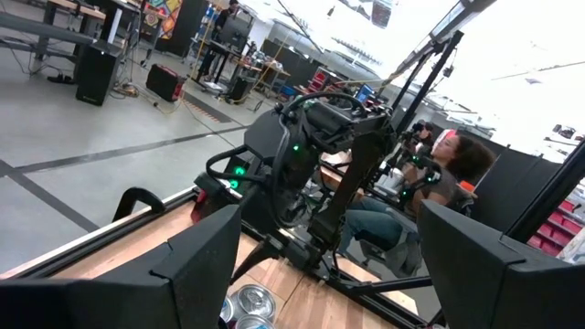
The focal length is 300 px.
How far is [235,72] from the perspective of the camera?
17.671 ft

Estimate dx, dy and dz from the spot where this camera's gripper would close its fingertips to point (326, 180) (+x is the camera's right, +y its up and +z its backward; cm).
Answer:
(17.9, -6.0, -162.1)

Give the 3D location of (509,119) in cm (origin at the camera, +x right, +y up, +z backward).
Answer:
(325.8, 72.1, -444.0)

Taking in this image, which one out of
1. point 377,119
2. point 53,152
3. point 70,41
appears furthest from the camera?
point 70,41

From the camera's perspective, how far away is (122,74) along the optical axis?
3818 mm

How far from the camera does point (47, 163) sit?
6.410 feet

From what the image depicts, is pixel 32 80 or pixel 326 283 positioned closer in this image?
pixel 326 283

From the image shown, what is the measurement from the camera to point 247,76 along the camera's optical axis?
545.0 cm

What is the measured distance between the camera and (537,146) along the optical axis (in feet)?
14.023

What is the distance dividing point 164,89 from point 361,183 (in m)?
4.197

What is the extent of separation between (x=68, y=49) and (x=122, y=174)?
2266mm

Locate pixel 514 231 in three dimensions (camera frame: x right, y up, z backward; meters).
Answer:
(0.487, -0.144, -0.650)

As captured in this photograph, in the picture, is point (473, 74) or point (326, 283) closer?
point (326, 283)

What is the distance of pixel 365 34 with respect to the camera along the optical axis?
195.80 inches

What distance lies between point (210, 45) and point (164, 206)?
5114 millimetres

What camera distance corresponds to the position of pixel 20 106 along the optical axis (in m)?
2.399

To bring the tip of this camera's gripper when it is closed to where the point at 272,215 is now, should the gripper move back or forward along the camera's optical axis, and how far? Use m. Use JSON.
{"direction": "forward", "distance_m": 0.253}

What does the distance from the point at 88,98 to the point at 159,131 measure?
0.761 m

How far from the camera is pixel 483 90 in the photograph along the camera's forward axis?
457.5 centimetres

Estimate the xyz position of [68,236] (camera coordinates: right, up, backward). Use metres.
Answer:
(-1.183, -0.363, -1.532)

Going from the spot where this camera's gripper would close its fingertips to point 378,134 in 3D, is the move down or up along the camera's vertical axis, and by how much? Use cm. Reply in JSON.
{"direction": "up", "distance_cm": 8.4}

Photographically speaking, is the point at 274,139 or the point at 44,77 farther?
the point at 44,77

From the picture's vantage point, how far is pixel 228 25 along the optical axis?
16.508 feet

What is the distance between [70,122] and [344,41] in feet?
13.803

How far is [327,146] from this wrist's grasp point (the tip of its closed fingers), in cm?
28.8

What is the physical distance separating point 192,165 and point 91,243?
8.116ft

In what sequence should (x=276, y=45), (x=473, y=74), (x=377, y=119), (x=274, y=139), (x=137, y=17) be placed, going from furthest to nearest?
(x=276, y=45) → (x=473, y=74) → (x=137, y=17) → (x=377, y=119) → (x=274, y=139)
